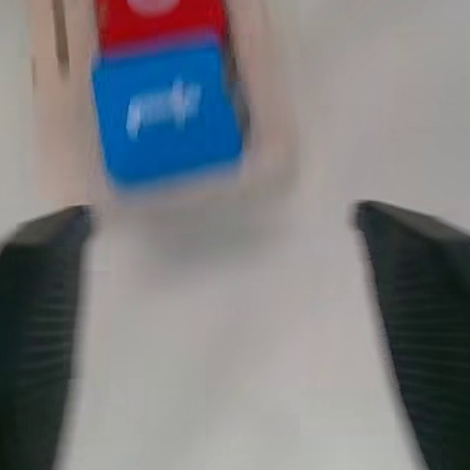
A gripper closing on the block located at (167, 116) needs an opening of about 2.9 centimetres.
